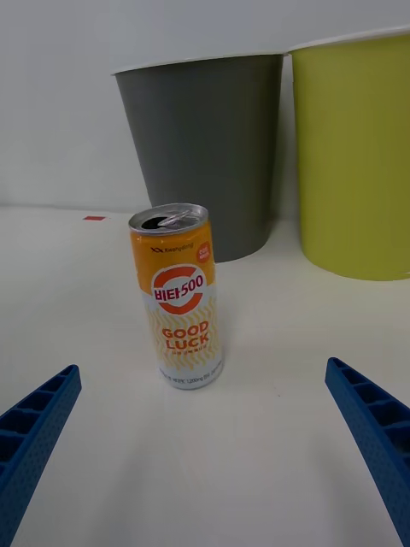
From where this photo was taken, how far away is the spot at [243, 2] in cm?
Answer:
43.4
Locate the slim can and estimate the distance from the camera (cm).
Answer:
[179, 295], 21.4 centimeters
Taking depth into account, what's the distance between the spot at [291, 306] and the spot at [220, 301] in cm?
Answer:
7.4
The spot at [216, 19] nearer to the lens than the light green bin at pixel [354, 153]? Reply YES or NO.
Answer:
NO
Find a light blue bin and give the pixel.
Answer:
not in frame
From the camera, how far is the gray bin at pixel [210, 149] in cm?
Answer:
36.3
